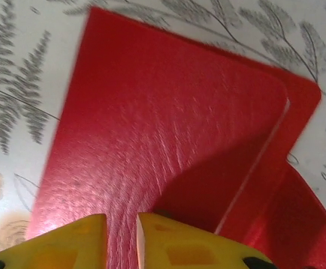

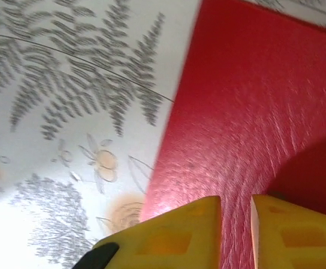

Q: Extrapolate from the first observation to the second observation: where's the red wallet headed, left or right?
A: Right.
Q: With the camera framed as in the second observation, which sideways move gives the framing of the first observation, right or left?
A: Right.
